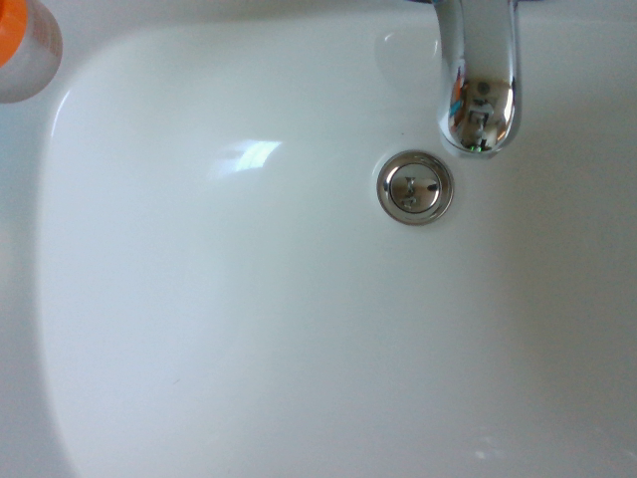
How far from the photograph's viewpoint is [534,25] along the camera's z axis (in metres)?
0.295

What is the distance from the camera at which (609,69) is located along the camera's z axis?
0.966 feet

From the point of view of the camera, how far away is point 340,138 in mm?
297

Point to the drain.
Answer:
(415, 188)

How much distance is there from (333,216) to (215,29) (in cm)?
10.7

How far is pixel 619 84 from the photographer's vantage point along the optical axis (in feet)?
0.968

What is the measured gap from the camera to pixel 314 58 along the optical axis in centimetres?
29.2

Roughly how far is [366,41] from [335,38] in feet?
0.049

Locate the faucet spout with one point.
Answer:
(478,81)

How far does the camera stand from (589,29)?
297 mm

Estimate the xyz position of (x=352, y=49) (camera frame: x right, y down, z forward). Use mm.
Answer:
(16, -89, 293)

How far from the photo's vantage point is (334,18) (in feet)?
0.961

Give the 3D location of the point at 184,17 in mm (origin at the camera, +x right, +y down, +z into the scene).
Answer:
(-65, -104, 294)

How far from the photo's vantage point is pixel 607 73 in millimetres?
295
